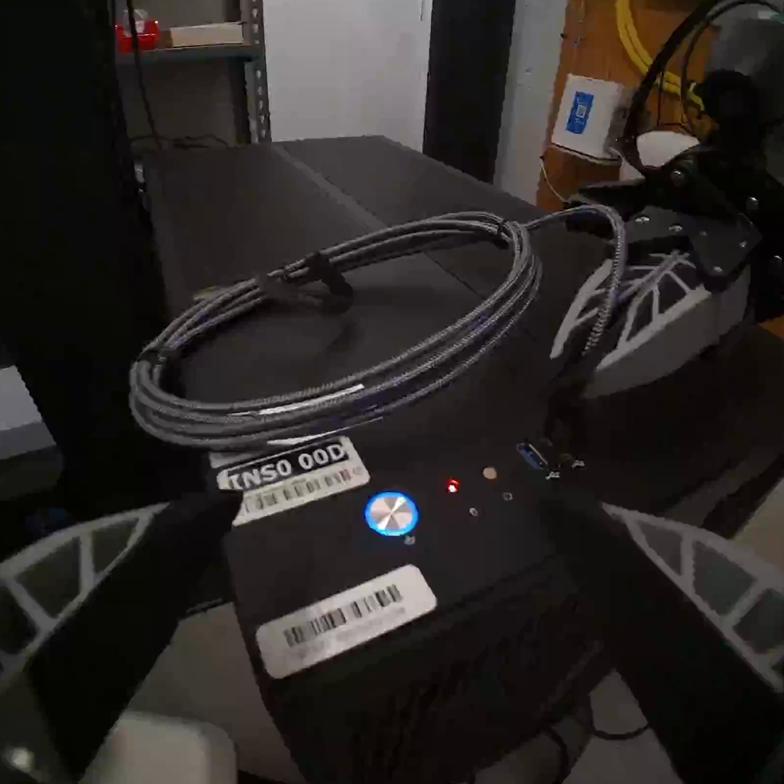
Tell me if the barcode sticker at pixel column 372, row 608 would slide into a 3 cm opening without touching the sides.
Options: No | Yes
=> Yes
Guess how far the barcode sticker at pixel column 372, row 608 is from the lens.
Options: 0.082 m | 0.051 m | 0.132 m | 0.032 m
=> 0.132 m
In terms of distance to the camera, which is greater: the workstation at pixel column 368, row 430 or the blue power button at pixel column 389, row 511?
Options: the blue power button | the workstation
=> the workstation
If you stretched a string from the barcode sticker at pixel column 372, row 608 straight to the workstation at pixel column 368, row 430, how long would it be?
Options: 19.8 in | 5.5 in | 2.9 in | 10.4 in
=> 2.9 in
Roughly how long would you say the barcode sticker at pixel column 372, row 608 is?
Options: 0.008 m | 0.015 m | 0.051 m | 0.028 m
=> 0.051 m
